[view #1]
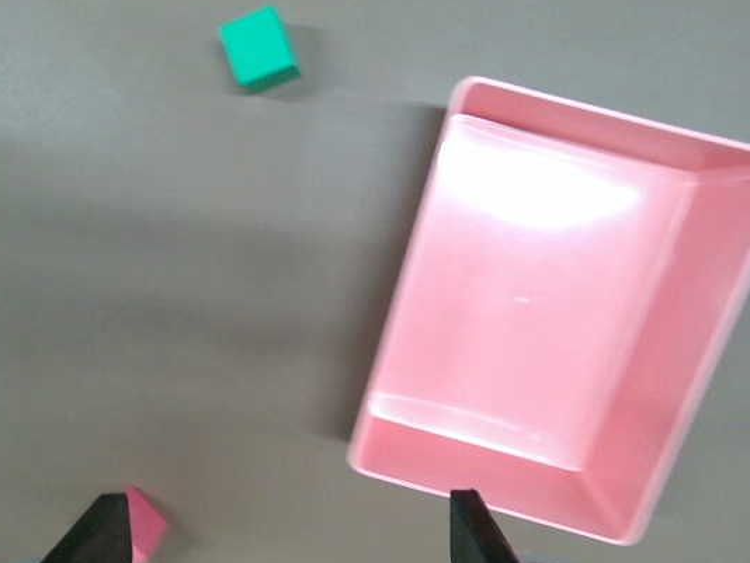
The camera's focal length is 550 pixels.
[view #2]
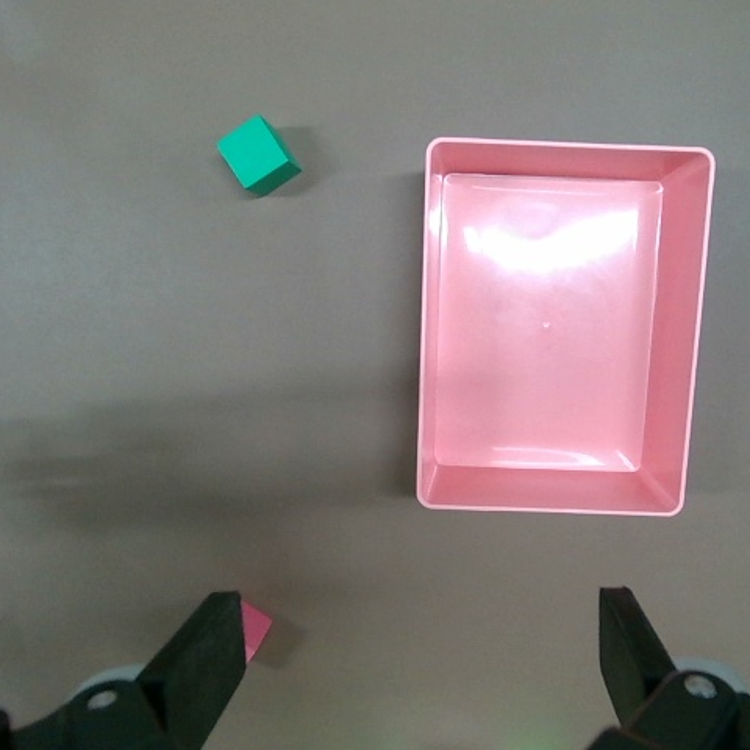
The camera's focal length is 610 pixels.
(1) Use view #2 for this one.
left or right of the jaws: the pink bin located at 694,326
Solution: Right, I think.
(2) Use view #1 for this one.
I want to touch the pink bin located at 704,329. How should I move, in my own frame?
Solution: 308mm to the right, 8mm up and 256mm forward in the gripper frame.
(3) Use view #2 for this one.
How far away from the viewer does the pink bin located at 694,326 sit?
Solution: Roughly 526mm.
